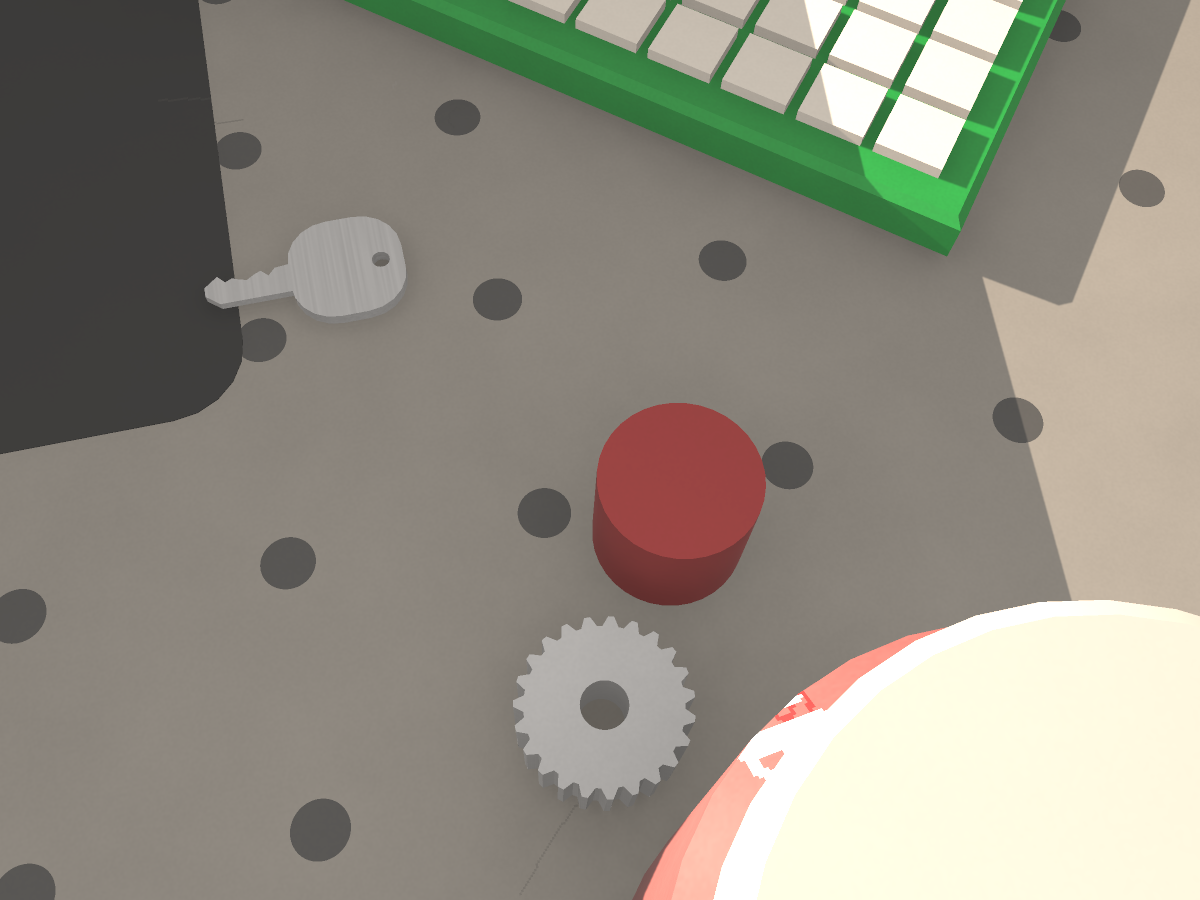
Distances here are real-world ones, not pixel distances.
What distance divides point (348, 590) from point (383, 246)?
0.080 m

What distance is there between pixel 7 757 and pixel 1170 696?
200mm

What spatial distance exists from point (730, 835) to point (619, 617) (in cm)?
11.9

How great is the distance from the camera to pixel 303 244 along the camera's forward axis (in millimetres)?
262

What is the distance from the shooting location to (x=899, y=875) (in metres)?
0.096

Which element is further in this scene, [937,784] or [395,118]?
[395,118]

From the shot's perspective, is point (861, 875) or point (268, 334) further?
point (268, 334)

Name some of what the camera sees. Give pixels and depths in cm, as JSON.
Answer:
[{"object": "gear", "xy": [617, 680], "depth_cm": 21.1}, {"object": "cap", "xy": [675, 502], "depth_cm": 21.1}]

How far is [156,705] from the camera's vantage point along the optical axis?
22.1 centimetres

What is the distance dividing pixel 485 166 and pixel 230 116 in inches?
2.49

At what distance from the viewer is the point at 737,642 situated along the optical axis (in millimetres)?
231

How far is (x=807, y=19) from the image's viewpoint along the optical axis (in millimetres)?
276

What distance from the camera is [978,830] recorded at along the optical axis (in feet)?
0.320

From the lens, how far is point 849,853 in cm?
9.6

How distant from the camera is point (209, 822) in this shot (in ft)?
0.699

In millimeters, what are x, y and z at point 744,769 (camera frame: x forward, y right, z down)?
(117, 15, 32)

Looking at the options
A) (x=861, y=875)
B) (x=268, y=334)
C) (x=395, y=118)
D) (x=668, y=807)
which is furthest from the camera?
(x=395, y=118)

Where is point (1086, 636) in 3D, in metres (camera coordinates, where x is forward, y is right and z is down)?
(0.105, 0.044, 0.017)
